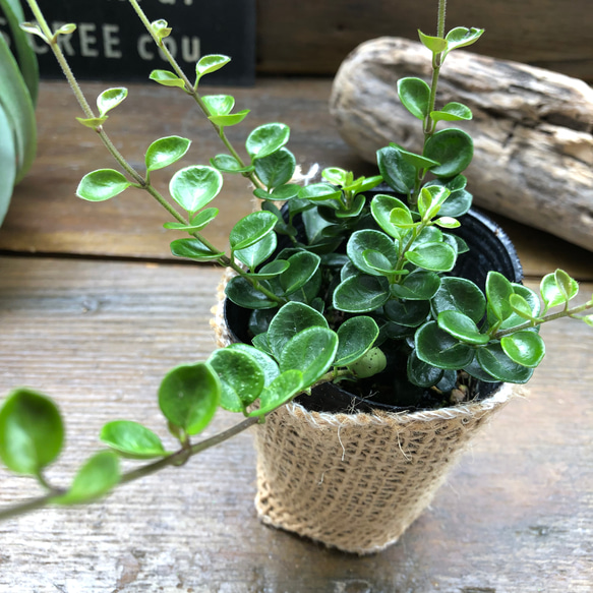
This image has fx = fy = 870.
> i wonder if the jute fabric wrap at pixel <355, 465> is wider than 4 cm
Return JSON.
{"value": true}
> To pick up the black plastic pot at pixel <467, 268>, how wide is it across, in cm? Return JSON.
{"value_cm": 8.7}
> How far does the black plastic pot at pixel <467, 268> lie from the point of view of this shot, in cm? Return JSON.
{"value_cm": 30.8}
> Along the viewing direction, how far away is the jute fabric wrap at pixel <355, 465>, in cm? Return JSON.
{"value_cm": 27.8}
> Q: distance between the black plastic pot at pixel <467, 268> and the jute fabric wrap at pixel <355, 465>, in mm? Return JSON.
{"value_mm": 82}
